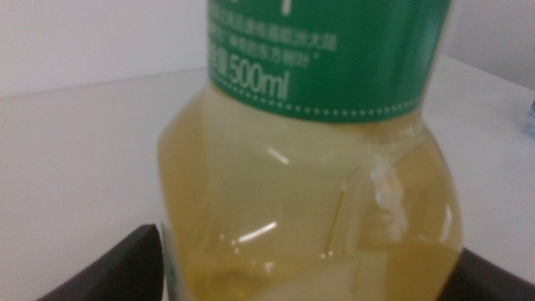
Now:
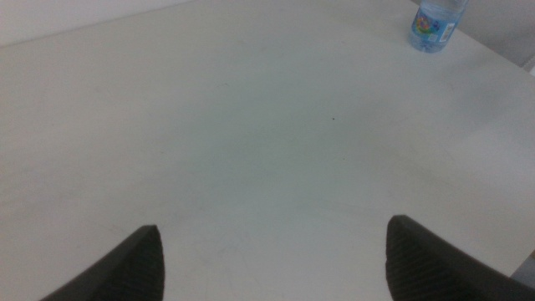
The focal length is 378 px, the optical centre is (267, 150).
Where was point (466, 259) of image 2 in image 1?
on the gripper
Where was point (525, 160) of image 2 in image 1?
out of view
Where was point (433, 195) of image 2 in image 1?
out of view
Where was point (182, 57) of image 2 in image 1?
[134, 144]
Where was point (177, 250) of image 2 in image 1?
out of view
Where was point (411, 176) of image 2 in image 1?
out of view
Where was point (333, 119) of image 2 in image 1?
hidden
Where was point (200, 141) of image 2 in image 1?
out of view
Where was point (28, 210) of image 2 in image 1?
out of view
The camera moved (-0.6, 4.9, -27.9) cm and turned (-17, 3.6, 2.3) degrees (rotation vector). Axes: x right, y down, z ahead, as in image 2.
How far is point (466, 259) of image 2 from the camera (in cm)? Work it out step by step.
Match in image 1: it moves with the camera, so can't triangulate
Estimated depth ≈ 8.8 cm
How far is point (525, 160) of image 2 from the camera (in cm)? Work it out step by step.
Match in image 1: out of view, so can't triangulate
Estimated depth ≈ 49.2 cm
